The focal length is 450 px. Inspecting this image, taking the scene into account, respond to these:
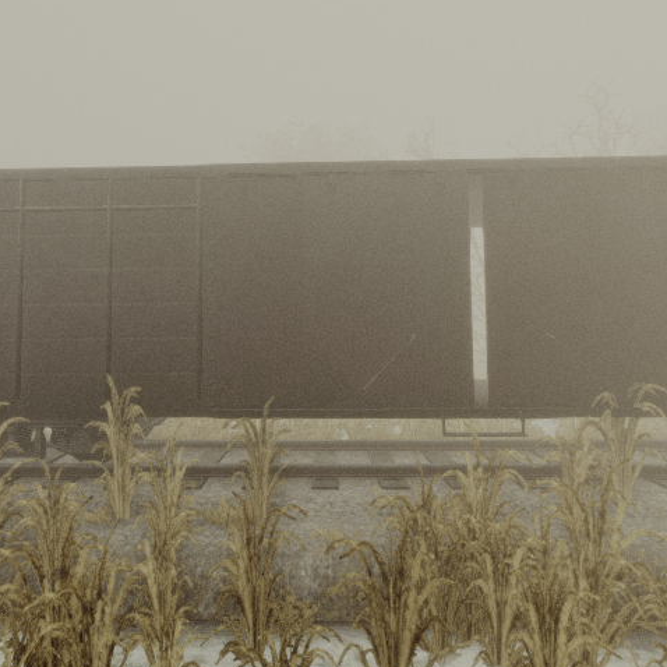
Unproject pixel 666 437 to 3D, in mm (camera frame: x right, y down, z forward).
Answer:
(7710, 2365, 11020)

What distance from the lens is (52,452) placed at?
8.44 m

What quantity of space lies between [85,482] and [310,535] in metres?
3.90

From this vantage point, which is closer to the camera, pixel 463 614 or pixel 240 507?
pixel 463 614

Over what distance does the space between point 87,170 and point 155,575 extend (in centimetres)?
545

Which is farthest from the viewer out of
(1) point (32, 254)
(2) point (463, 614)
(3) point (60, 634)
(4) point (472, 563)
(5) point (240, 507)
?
(1) point (32, 254)

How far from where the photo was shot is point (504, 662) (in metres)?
4.36

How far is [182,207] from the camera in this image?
20.8ft

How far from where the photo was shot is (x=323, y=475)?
7.20m

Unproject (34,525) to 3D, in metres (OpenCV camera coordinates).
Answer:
(-3.31, 2.10, 4.89)

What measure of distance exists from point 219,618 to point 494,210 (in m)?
6.19

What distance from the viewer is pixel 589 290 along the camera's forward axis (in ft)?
21.4

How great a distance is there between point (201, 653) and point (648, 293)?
7.16m

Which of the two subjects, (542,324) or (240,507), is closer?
(240,507)

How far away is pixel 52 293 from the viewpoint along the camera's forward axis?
6.33 meters

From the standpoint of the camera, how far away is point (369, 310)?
21.1 ft

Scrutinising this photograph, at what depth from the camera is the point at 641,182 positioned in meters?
6.53

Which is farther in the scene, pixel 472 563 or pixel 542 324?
pixel 542 324

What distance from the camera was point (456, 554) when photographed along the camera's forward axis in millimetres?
4595

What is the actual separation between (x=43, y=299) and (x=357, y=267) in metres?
4.63

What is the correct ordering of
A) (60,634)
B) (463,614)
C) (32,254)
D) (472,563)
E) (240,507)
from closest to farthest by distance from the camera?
(60,634) < (472,563) < (463,614) < (240,507) < (32,254)

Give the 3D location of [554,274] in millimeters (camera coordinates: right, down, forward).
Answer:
(3140, -873, 6515)

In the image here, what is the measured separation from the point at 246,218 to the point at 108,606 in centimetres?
479
